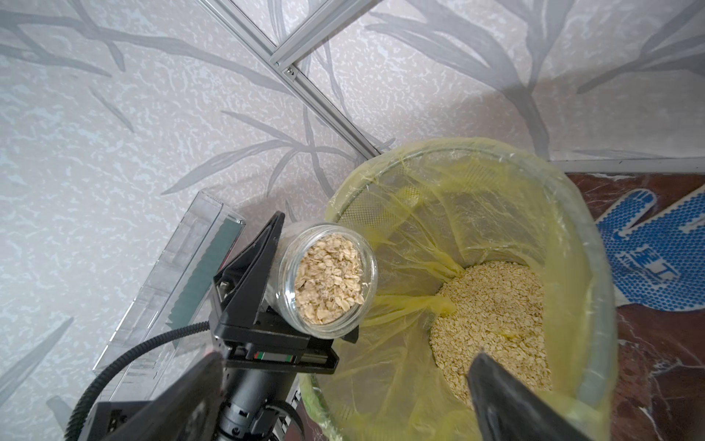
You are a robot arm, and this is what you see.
Work out how far the bucket at (x=596, y=305) is from the camera's viewpoint. Tell me briefly.
Answer:
Around 12.7 cm.
Distance of the surface at (x=502, y=415) from the lens? Tell me briefly.
Answer:
About 7.6 cm from the camera.
How far is the squat open jar at (x=321, y=329) from me, looking through this camera? Tell me briefly.
Answer:
Estimated at 17.5 cm.
Check whether the distance from the camera to the surface at (x=187, y=407) exceeds 17 cm.
Answer:
No
